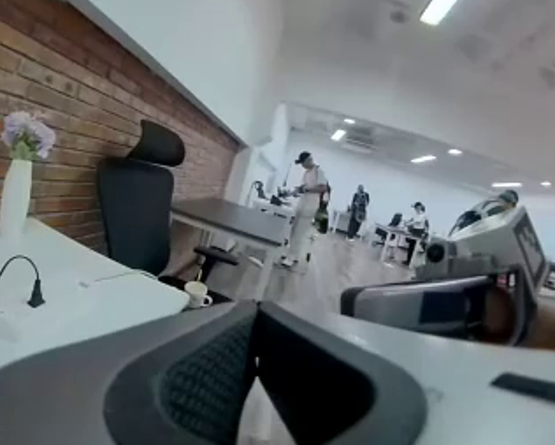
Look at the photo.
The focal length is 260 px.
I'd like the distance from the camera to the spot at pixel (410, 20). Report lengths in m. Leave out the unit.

2.004

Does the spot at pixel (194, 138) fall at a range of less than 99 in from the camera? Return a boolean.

true

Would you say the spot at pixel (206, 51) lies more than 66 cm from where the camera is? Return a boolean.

true

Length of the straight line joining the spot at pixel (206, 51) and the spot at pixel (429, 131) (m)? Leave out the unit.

2.920

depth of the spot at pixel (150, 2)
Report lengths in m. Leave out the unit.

0.676

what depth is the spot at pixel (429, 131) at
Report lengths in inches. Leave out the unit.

117.8

